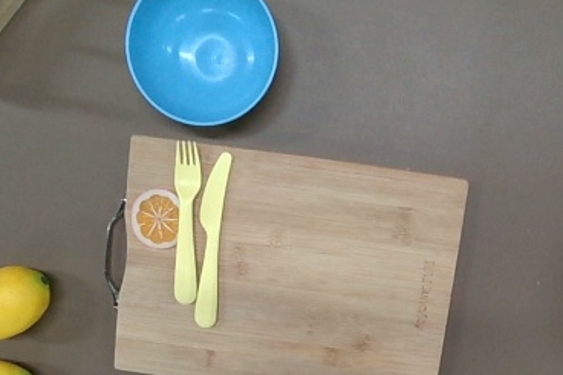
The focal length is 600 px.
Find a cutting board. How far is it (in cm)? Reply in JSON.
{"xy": [338, 250], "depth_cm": 57.9}
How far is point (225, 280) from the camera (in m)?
0.585
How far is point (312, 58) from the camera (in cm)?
56.8
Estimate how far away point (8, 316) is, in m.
0.557
